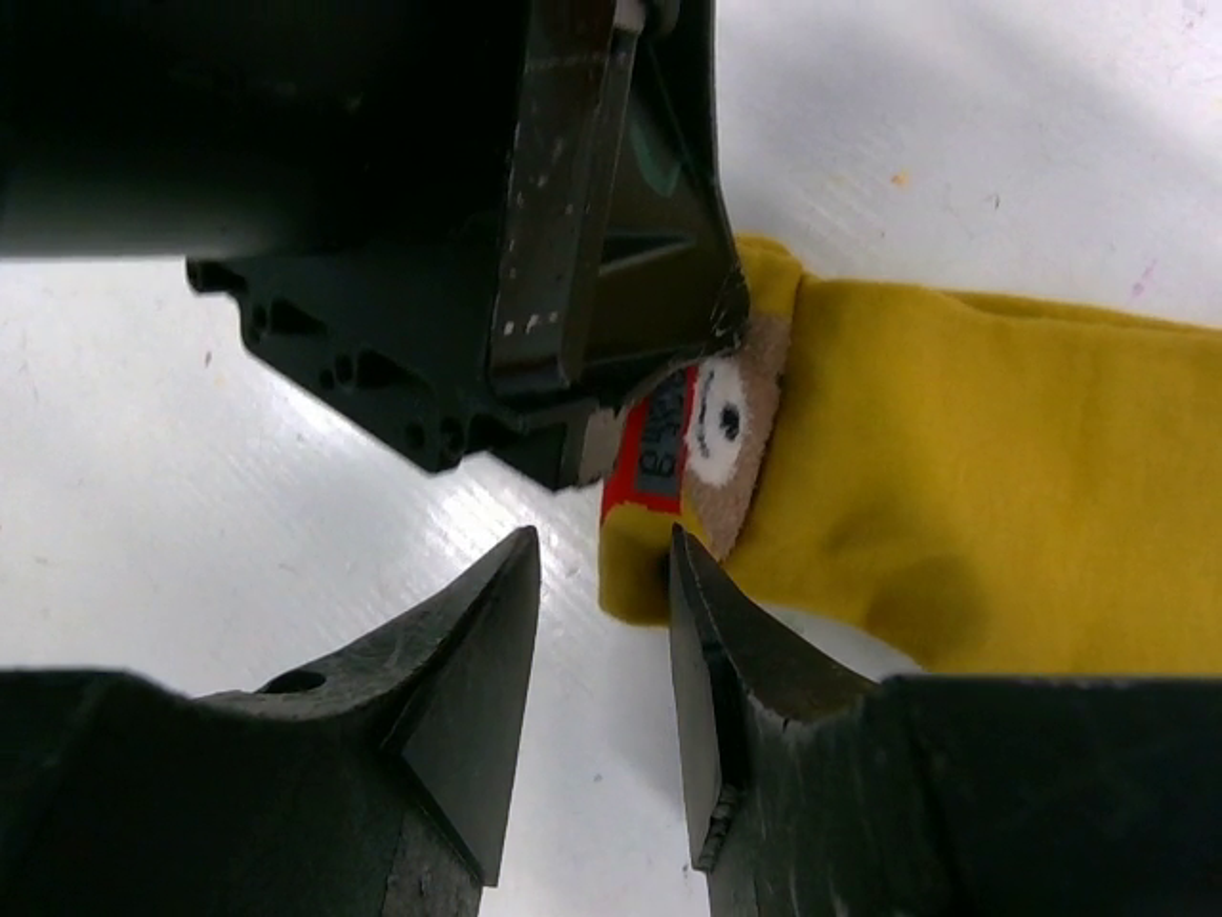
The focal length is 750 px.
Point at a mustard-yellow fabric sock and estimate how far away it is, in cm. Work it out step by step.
Position in the image: (974, 478)
Opposite edges: (902, 647), (958, 294)
Apparent size = √((958 - 902)² + (647 - 294)²) = 357 px
Physical size ≈ 8.0 cm
Distance = focal length · physical size / apparent size = 750 · 8.0 / 357 = 16.8 cm
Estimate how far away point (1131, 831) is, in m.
0.030
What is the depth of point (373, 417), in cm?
9.3
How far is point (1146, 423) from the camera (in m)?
0.159
